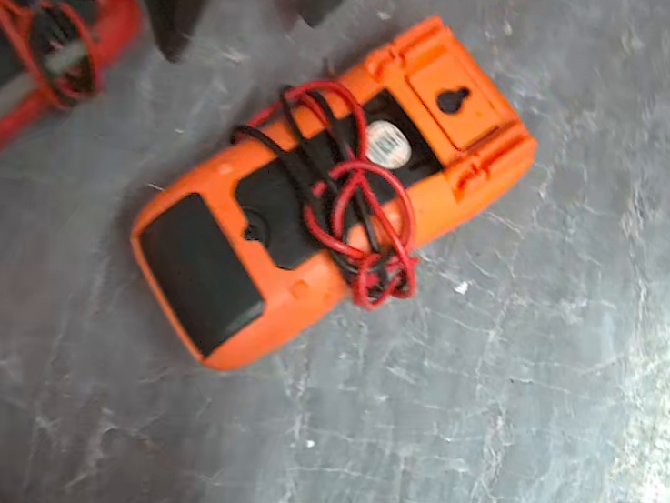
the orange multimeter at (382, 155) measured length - 16.7cm
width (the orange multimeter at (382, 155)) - 9.5cm
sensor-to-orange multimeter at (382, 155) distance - 26.0cm
